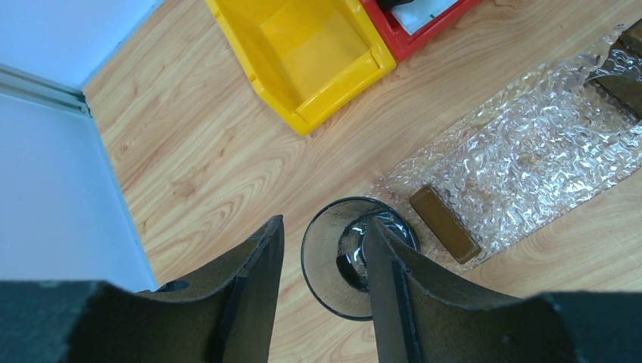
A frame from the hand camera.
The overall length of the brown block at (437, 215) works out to 2 inches.
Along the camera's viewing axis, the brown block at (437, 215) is 9 inches out.
